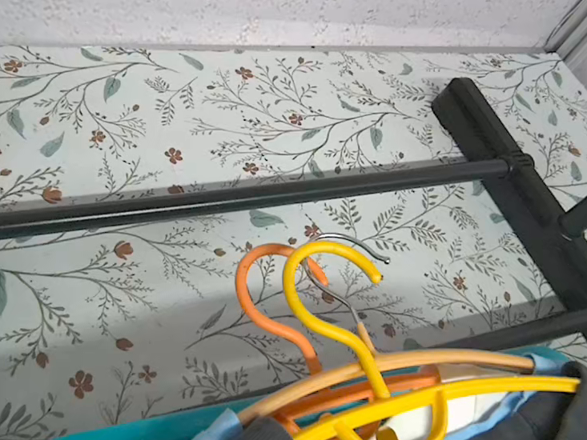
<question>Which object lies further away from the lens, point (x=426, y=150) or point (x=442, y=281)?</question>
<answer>point (x=426, y=150)</answer>
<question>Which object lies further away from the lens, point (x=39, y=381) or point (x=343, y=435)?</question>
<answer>point (x=39, y=381)</answer>
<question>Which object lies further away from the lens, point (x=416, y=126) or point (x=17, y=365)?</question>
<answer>point (x=416, y=126)</answer>
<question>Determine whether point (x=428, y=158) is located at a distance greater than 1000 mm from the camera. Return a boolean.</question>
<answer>false</answer>
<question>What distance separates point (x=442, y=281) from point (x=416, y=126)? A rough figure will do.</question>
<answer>around 185 mm</answer>
